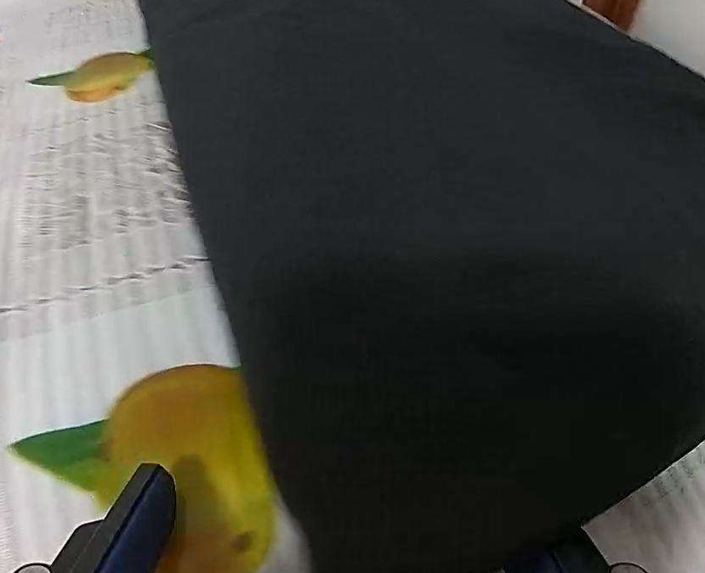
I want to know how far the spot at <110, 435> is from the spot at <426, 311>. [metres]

about 0.086 m

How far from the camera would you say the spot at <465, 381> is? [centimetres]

about 11.0 cm

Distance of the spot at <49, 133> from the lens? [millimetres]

about 212 mm

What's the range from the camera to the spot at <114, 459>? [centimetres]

about 11.7 cm

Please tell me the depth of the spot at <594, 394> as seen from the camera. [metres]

about 0.109 m

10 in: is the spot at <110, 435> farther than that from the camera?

no

